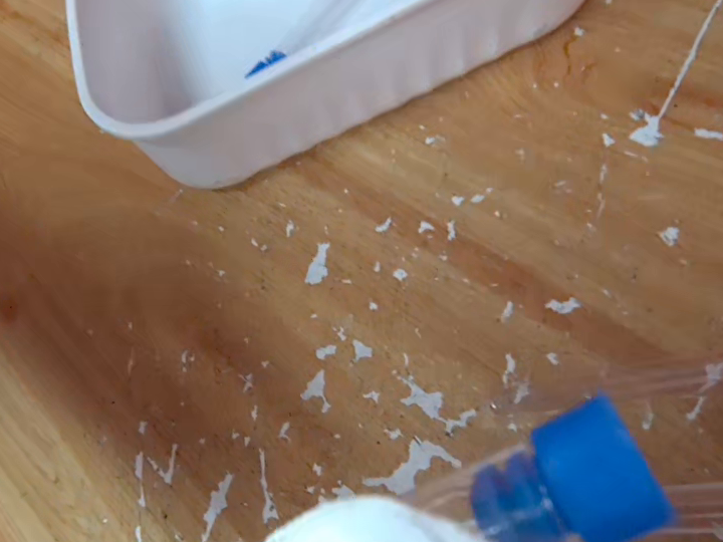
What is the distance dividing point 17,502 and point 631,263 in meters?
0.281

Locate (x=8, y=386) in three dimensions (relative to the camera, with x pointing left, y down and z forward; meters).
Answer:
(0.182, 0.055, 0.320)

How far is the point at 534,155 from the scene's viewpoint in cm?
30.6

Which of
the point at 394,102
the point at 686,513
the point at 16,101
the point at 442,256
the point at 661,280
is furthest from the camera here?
the point at 16,101

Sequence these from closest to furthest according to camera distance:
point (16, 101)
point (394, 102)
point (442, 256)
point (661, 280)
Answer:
point (661, 280), point (442, 256), point (394, 102), point (16, 101)

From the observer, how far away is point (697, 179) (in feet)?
0.930

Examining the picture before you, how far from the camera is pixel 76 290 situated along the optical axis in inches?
13.24

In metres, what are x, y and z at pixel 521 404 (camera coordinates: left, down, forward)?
(-0.057, 0.047, 0.261)

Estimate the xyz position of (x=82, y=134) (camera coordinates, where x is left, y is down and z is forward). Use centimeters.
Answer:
(16.6, -7.5, 38.5)

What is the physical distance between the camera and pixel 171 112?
358mm

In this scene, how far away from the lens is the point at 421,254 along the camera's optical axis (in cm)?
29.8

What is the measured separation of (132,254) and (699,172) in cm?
25.2

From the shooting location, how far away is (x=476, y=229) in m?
0.297

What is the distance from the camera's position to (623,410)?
0.252 metres

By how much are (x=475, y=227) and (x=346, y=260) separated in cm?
5.6

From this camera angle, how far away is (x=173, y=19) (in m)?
0.390

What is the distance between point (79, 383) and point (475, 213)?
198mm

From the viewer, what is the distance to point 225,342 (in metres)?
0.302

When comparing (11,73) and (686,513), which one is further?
(11,73)

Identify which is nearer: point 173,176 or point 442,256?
point 442,256

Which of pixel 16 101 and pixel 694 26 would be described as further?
pixel 16 101

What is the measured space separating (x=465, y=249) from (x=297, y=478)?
0.369ft

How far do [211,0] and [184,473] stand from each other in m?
0.256
